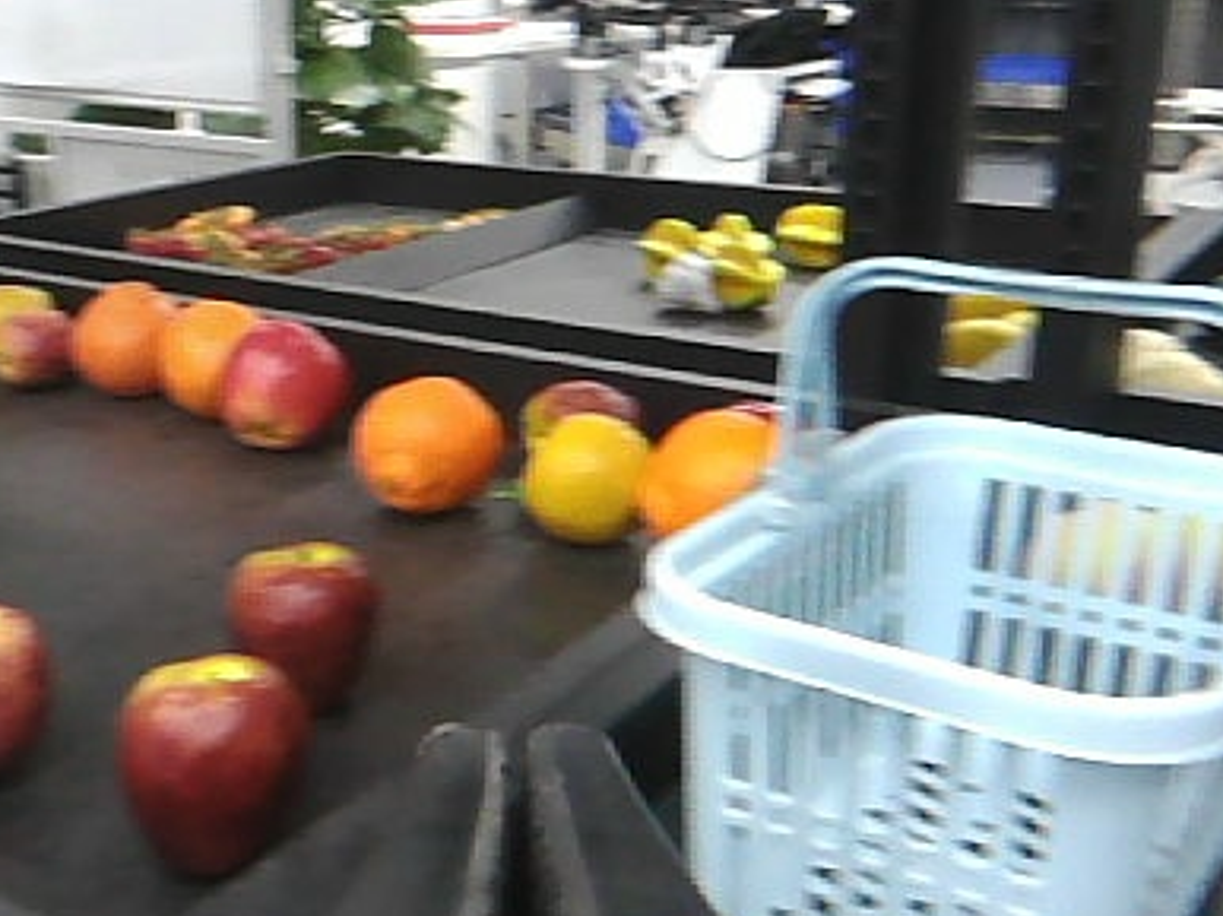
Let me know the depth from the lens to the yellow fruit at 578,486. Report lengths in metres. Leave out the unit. 0.949
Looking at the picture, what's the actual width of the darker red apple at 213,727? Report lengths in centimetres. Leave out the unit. 7.1
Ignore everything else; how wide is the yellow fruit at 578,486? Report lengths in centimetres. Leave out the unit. 6.6
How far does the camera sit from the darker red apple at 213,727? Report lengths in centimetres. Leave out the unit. 60.6
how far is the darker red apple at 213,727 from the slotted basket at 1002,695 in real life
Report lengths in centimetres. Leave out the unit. 30.3
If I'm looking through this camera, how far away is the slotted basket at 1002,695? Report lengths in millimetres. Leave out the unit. 448
